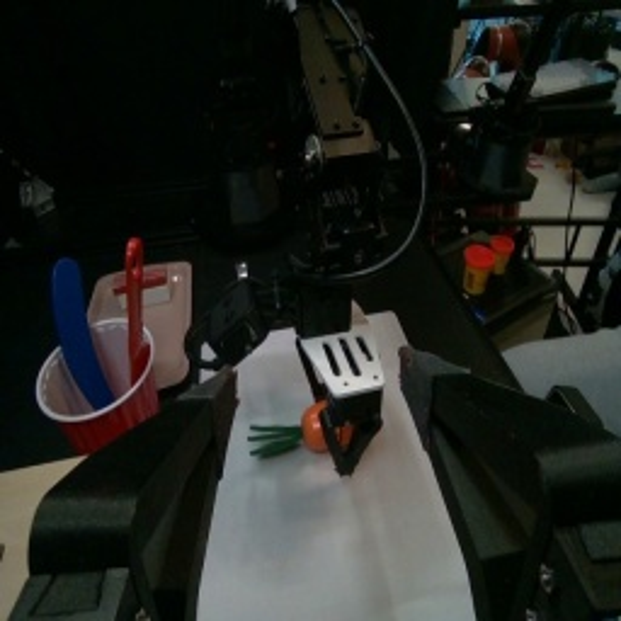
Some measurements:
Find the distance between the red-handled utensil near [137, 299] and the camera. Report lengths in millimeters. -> Around 351 mm.
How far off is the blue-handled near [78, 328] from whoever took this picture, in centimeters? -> Around 34.9 cm.
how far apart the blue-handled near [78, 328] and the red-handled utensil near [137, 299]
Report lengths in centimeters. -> Around 5.7 cm.
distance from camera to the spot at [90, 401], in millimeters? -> Around 371 mm.
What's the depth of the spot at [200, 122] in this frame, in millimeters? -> Around 685 mm.
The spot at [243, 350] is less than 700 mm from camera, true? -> Yes.
